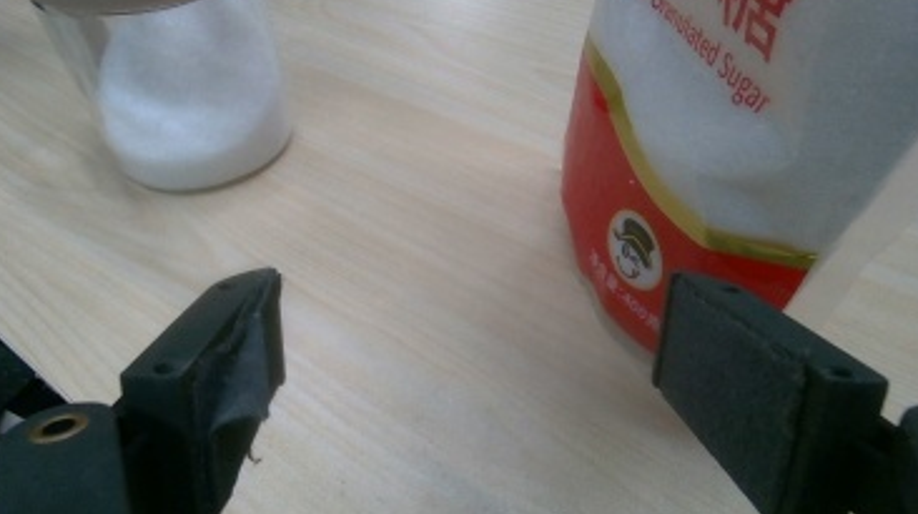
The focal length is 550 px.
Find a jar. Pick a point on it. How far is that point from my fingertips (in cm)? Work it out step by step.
Where the fingertips would meet: at (460, 295), depth ~ 11.2 cm
Jar: at (159, 31), depth ~ 17.8 cm
Forward = object depth - fingertip depth = 17.8 - 11.2 = 6.6 cm
Right of the fingertips ~ -9.4 cm
Down from the fingertips ~ -8.3 cm
Straight-line distance = sqrt(forward**2 + right**2 + down**2) = sqrt(6.6**2 + (-9.4)**2 + (-8.3)**2) = 14.2 cm
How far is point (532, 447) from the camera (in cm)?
15.3
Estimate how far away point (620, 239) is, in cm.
15.5
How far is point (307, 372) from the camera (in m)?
0.17
